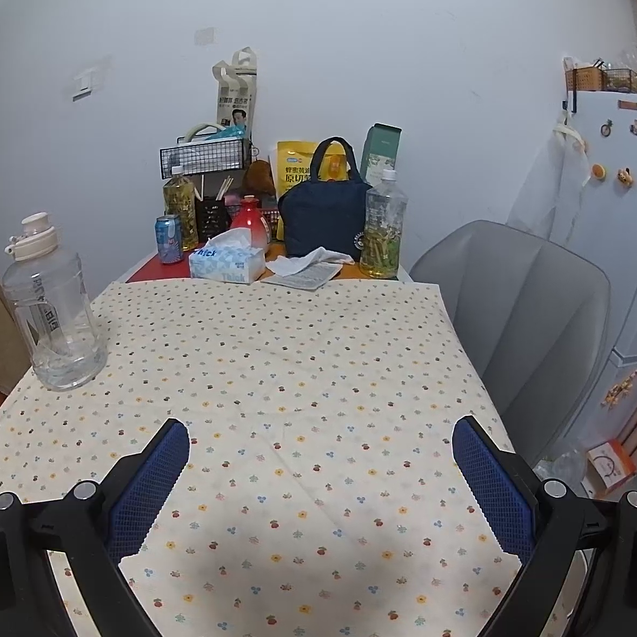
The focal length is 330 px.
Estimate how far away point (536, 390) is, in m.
0.528
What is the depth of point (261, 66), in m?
0.787
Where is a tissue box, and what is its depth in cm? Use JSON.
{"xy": [221, 263], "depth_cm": 62.2}
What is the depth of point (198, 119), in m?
0.849
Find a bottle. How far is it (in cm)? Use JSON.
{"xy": [386, 202], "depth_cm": 62.9}
